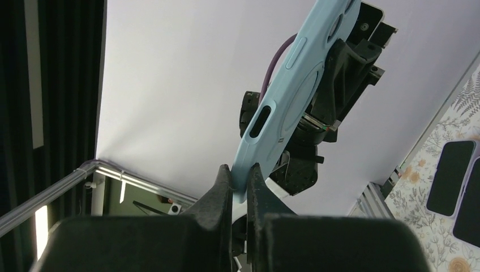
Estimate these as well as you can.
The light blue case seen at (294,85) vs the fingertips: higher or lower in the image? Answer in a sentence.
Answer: In the image, the light blue case seen at (294,85) appears higher than the fingertips.
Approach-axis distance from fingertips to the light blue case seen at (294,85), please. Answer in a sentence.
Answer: The forward distance from the fingertips along the gripper's axis to the light blue case seen at (294,85) is 22 mm.
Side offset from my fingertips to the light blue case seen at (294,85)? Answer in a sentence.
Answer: To be in line with the light blue case seen at (294,85), the fingertips should slide 28 mm to the right.
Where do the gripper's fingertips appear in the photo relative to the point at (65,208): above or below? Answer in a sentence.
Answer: The gripper's fingertips appear above the point at (65,208) in the photo.
